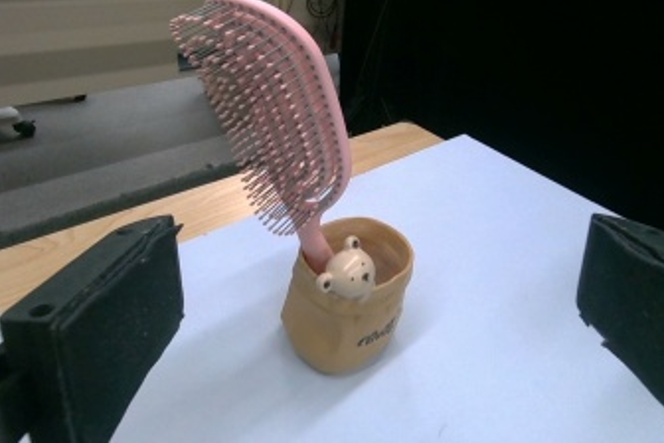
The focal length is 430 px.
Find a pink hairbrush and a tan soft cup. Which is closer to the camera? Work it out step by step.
Pink hairbrush: pixel (273, 117), depth ~ 20.1 cm
Tan soft cup: pixel (350, 311), depth ~ 25.5 cm
Compare the depths: 20.1 < 25.5
Closer: pink hairbrush
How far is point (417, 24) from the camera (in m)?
1.443
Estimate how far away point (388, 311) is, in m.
0.274
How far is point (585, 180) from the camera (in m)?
1.107
